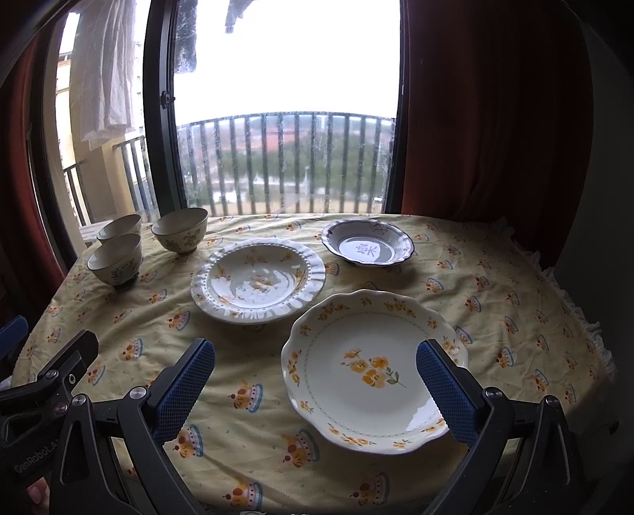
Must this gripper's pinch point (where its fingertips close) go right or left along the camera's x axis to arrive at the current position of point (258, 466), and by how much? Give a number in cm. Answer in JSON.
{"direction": "left", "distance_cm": 5.5}

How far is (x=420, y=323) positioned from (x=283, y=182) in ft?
2.08

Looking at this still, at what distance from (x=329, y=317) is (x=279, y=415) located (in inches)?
5.39

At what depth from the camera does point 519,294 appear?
14.50 inches

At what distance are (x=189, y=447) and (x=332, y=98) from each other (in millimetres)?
838

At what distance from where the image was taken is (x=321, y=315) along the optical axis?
11.88 inches

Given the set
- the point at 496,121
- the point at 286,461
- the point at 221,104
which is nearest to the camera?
the point at 286,461

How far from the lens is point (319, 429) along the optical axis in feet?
0.59

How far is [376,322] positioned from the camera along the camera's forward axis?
315 millimetres

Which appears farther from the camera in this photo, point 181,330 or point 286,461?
point 181,330

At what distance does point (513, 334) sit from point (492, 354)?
7.5cm

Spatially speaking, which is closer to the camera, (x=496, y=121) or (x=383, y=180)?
(x=496, y=121)

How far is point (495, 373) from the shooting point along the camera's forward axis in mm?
246

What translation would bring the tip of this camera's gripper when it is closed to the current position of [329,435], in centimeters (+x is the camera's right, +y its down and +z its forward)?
(1.1, 10.4, 4.6)

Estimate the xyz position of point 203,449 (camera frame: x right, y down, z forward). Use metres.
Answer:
(-0.113, 0.179, 0.179)

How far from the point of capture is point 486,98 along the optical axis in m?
0.37

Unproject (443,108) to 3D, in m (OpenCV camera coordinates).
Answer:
(0.322, -0.410, 0.447)

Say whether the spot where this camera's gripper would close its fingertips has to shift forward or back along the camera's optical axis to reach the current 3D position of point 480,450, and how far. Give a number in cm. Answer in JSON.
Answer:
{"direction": "back", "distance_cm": 9.0}

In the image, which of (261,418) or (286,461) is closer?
(286,461)

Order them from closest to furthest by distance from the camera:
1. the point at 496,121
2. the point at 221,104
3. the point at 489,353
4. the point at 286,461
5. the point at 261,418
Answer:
the point at 286,461, the point at 261,418, the point at 489,353, the point at 496,121, the point at 221,104

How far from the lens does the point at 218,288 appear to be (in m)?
0.36

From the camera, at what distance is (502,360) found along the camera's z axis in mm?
260

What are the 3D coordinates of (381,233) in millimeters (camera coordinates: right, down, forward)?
(143, -83, 508)

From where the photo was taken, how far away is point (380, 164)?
724 millimetres

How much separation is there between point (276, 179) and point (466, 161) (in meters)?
0.57

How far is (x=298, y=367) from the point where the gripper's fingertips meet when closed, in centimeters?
13.6

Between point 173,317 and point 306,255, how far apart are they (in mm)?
235
